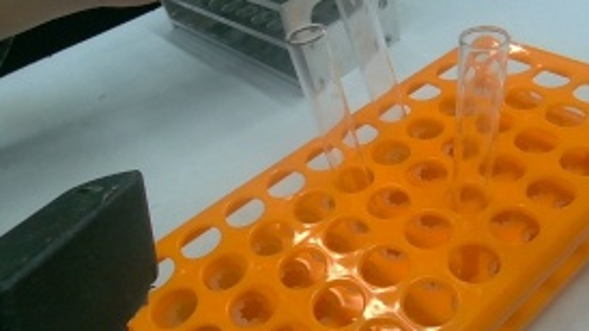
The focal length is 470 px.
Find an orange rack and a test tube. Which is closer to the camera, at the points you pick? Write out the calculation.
Orange rack: at (349, 295), depth ≈ 16.8 cm
Test tube: at (484, 41), depth ≈ 14.2 cm
Depths: 14.2 < 16.8
Closer to the camera: test tube
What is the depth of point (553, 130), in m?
0.206
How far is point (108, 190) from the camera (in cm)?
7.7
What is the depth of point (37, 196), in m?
0.328
